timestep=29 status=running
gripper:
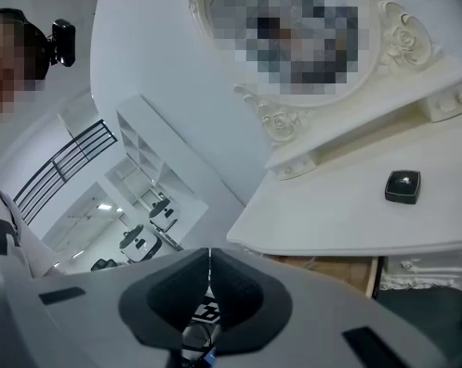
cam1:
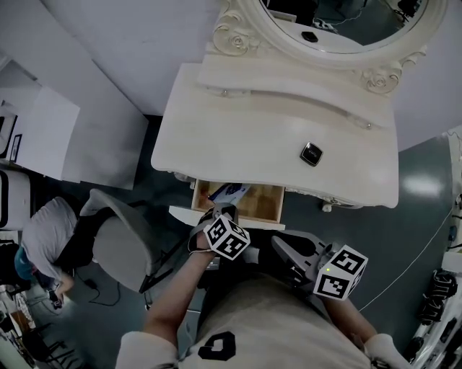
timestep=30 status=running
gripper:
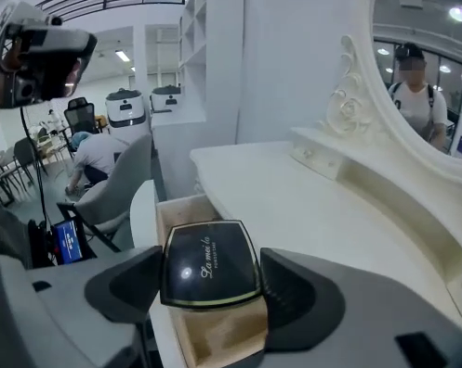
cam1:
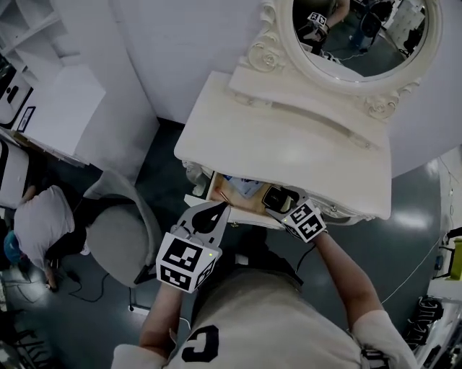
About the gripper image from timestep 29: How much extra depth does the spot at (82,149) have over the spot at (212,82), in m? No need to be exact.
1.46 m
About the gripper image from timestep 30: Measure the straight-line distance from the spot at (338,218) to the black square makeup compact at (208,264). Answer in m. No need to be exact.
0.26 m
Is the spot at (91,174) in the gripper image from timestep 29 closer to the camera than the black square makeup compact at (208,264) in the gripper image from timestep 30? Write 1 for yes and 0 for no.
0
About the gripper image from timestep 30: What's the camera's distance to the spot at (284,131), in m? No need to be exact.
0.64 m
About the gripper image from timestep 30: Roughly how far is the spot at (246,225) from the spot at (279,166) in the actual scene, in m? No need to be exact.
0.24 m
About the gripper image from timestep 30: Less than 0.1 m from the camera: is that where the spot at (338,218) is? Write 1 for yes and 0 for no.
0
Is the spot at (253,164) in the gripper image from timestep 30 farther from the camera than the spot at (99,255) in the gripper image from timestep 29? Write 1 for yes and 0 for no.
0
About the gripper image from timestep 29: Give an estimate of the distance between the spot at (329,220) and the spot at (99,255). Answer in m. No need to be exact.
5.63 m
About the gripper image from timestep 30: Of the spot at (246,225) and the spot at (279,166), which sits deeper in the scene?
the spot at (279,166)
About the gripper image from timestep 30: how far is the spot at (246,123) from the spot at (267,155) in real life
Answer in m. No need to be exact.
0.57 m
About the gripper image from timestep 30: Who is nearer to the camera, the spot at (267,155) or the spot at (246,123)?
the spot at (267,155)
